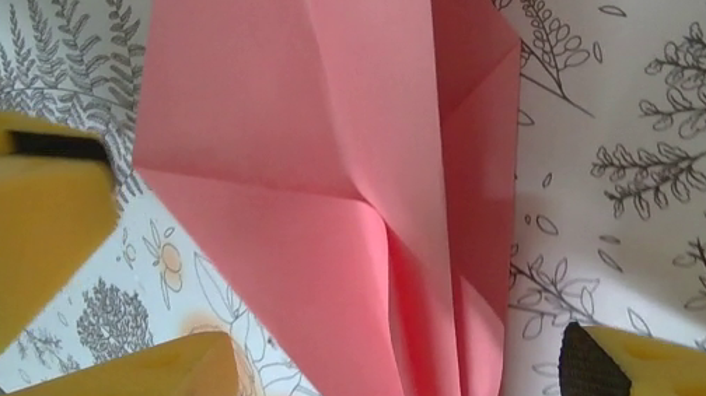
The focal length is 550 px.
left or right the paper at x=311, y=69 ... Left.
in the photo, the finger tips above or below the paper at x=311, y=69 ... Below.
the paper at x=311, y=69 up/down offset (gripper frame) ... 3.7 centimeters up.
